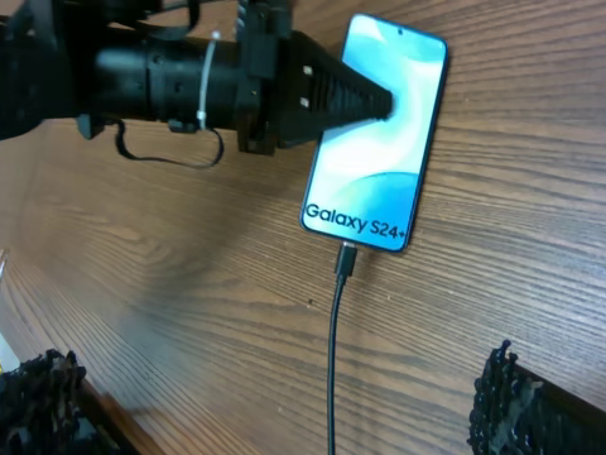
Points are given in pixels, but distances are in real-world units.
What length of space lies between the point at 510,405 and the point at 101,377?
20.55 inches

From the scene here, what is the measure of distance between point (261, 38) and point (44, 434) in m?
0.214

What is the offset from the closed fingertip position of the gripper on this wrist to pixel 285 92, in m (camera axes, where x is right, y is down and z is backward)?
(-0.006, -0.118, -0.160)

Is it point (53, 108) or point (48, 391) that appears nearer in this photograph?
point (48, 391)

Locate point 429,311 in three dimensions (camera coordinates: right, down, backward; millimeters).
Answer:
(83, 55, -272)

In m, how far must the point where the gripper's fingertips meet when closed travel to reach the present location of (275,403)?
0.256

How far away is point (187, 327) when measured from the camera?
41.3 centimetres

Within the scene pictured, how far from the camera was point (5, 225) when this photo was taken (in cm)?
81.4

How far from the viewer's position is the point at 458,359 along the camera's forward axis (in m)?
0.255

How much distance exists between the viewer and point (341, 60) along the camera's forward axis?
0.962 feet

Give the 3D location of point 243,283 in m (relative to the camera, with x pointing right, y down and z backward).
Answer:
(-0.056, 0.052, -0.379)

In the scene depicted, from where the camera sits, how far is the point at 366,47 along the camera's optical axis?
293 mm

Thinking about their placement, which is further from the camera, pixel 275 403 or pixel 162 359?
pixel 162 359

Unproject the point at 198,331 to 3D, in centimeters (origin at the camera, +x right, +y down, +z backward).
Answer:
(-10.3, 10.3, -40.1)

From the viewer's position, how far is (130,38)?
24.1 cm

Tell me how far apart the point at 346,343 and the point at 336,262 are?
0.200ft

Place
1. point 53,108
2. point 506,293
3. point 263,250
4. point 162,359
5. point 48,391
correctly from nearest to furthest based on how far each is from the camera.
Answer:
point 48,391
point 53,108
point 506,293
point 263,250
point 162,359

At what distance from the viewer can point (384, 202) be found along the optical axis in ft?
0.937

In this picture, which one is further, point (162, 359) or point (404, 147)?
point (162, 359)

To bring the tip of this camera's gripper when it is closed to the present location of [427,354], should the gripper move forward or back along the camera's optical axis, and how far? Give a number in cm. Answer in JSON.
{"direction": "forward", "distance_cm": 17.2}

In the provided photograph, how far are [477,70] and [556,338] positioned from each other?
0.182 m

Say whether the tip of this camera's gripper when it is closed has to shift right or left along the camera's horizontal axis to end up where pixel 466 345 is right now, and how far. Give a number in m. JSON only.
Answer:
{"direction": "right", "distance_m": 0.105}

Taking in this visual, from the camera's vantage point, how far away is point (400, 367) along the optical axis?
275mm

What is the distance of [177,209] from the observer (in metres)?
0.470

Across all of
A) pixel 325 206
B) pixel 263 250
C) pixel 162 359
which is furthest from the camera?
pixel 162 359

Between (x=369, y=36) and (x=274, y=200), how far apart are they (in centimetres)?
15.8

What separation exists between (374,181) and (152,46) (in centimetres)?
16.7
